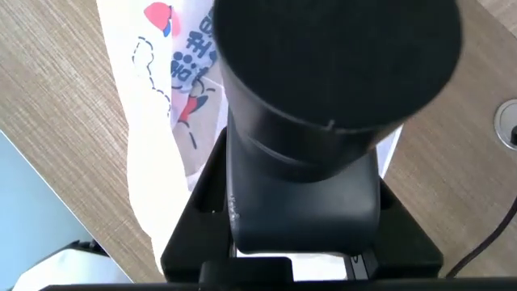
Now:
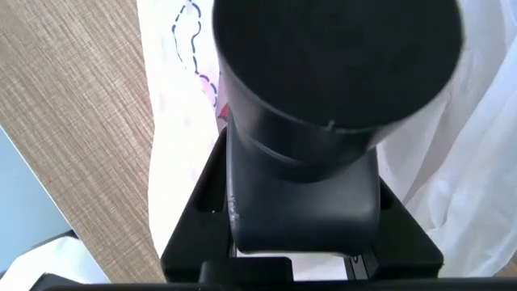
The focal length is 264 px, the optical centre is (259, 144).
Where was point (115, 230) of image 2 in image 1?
[108, 214]
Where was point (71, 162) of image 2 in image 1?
[69, 166]
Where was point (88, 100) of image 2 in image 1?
[78, 118]
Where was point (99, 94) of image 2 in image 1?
[86, 112]
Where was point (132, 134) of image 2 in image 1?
[114, 140]
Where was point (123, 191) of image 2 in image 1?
[111, 183]
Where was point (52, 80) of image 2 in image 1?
[49, 105]
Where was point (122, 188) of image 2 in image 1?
[110, 182]
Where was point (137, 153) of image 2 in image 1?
[119, 154]
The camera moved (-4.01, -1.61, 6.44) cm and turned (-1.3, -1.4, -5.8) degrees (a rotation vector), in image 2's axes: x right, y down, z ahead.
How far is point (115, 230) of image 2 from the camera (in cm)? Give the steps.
In image 1: (108, 214)
Lens distortion: small
Without the rotation = (108, 214) rotated by (1.3, 1.4, 5.8) degrees = (111, 192)
Shift in y = 192 - 230 = -38 px
Pixels from centre = 192 - 144 = 48 px
Depth = (focal length · move down - pixels from centre · move ahead) / shift = (264 · (-1.61) - 48 · 6.44) / (-38) = (-425.04 - 309.12) / (-38) = -734.16 / (-38) = 19.3 cm
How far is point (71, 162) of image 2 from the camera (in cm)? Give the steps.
In image 1: (69, 166)
Lens distortion: small
Without the rotation = (69, 166) rotated by (1.3, 1.4, 5.8) degrees = (78, 141)
Shift in y = 141 - 162 = -21 px
Pixels from centre = 141 - 144 = -3 px
Depth = (focal length · move down - pixels from centre · move ahead) / shift = (264 · (-1.61) - (-3) · 6.44) / (-21) = (-425.04 - (-19.32)) / (-21) = -405.72 / (-21) = 19.3 cm
